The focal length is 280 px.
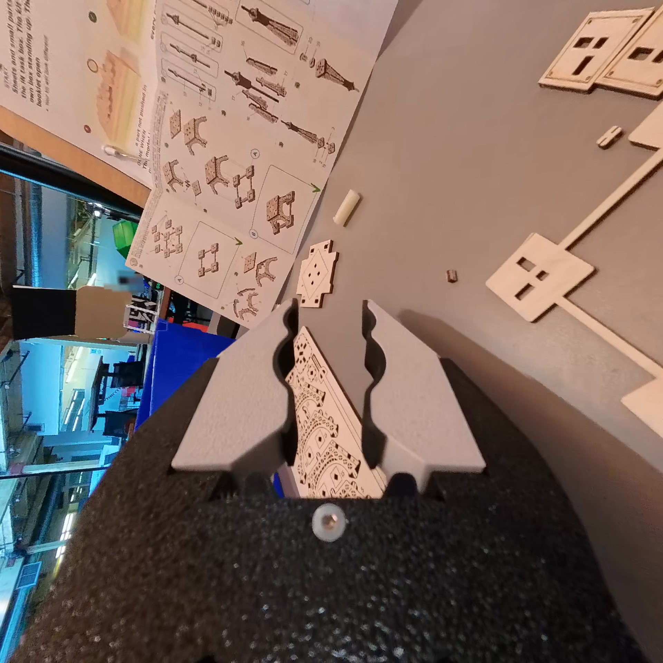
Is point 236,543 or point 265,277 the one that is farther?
point 265,277

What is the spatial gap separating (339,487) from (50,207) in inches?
272.67

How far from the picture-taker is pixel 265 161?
0.252 metres

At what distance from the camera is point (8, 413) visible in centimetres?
484.7

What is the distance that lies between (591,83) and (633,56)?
0.011 meters

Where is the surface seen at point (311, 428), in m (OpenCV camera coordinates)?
(-0.015, 0.074, 0.213)

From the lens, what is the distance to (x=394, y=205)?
0.177 meters

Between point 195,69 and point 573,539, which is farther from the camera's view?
point 195,69

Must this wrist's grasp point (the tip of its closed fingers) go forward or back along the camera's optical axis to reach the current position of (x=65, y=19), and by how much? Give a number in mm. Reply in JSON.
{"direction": "forward", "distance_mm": 81}

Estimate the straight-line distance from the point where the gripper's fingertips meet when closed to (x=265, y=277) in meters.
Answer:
0.162

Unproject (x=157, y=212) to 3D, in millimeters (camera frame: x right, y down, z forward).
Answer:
(-180, -123, 288)

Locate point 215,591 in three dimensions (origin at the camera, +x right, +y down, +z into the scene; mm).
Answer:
(-18, 39, 42)

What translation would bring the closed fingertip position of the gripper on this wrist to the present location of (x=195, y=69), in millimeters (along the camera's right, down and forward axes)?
(-111, -199, 74)

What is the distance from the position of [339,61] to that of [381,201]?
129mm

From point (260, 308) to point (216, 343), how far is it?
107 millimetres

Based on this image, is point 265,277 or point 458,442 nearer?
point 458,442

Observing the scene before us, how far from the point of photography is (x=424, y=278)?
0.150 metres

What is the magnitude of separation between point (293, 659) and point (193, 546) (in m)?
0.022

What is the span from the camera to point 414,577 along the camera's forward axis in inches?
1.72

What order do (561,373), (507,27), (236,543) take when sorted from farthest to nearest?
1. (507,27)
2. (561,373)
3. (236,543)

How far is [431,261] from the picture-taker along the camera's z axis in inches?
5.83

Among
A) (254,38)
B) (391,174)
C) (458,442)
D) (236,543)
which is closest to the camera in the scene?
(236,543)

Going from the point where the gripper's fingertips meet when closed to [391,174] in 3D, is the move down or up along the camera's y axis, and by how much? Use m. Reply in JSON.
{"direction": "up", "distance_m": 0.090}

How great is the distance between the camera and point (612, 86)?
0.311ft

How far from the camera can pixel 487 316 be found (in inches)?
4.72

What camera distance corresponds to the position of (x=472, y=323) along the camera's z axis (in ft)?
0.409

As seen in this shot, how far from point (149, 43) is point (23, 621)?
286.13 inches
